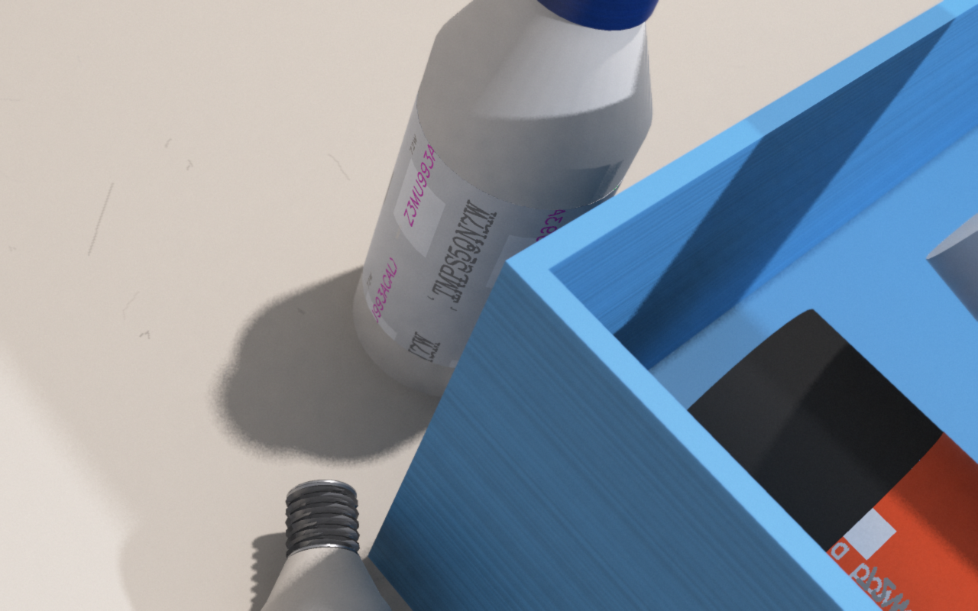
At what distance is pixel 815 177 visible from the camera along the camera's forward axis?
298 millimetres

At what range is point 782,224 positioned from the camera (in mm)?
315

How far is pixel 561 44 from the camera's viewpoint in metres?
0.23

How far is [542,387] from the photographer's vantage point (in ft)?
0.65

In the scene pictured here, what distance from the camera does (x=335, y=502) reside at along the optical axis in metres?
0.26

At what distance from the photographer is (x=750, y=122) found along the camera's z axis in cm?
22.9

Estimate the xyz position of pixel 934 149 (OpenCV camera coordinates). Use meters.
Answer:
(0.160, -0.056, 0.417)

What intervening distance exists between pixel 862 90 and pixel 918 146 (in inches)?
5.45

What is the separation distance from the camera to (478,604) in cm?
25.3

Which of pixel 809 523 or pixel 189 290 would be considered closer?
pixel 809 523

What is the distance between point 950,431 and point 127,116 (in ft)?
0.87

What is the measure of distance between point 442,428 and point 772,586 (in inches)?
3.00

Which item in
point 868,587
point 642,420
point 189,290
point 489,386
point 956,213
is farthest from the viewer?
point 956,213

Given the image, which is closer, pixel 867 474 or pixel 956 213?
pixel 867 474

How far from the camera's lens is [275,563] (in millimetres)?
276

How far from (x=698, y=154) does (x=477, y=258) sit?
0.07 metres

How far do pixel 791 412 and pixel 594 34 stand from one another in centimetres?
8.9

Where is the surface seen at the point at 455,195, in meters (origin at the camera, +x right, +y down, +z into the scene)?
(-0.007, -0.024, 0.257)

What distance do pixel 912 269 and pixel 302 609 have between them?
0.821 ft

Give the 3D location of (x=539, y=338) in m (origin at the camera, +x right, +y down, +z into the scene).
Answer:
(0.008, 0.006, 0.193)

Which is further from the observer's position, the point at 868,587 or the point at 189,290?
the point at 189,290

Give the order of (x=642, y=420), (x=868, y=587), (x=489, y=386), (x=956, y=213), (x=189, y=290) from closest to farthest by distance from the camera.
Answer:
(x=642, y=420), (x=489, y=386), (x=868, y=587), (x=189, y=290), (x=956, y=213)

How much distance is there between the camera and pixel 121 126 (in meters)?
0.34
